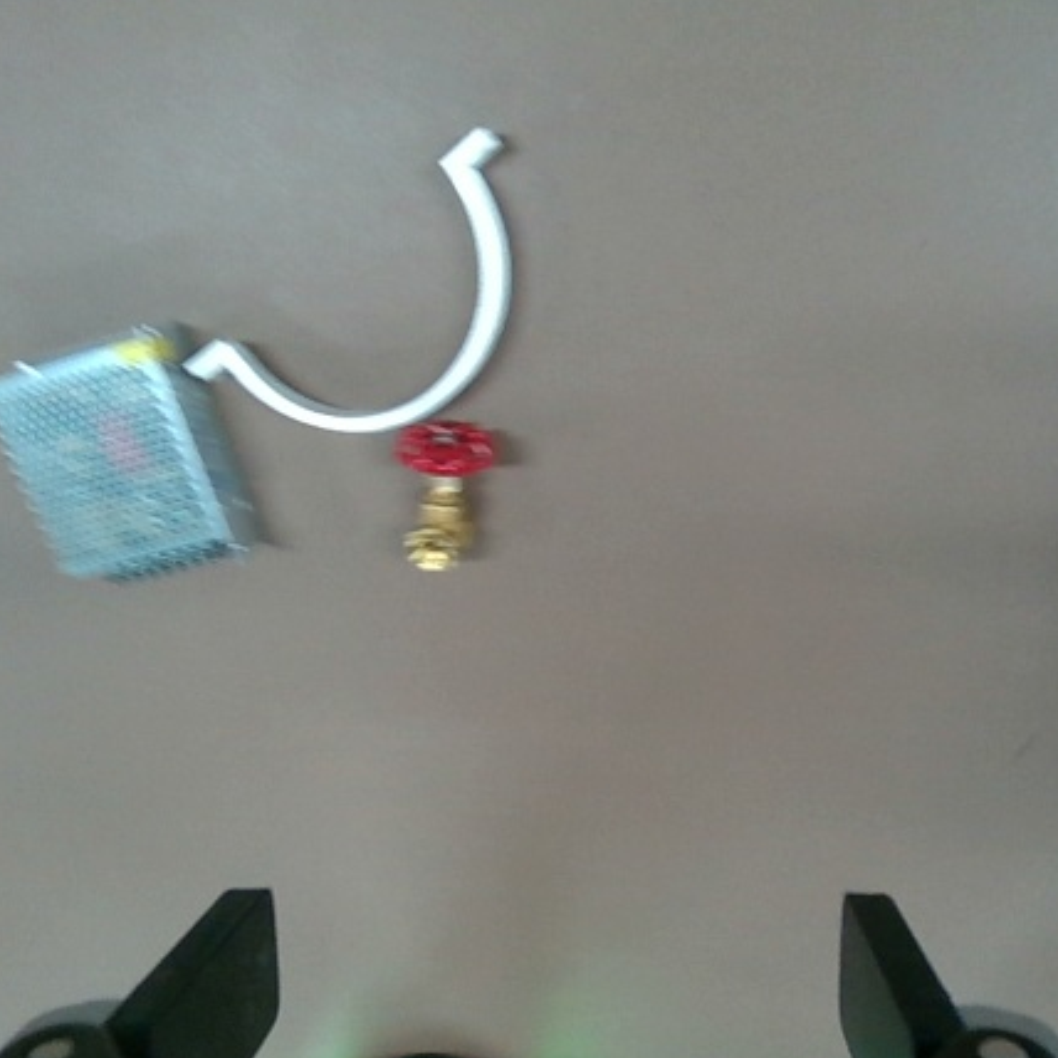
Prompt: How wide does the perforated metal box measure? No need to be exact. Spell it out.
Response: One hundred nine millimetres

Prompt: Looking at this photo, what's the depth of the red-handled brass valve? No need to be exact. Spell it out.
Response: Four hundred eighty-nine millimetres

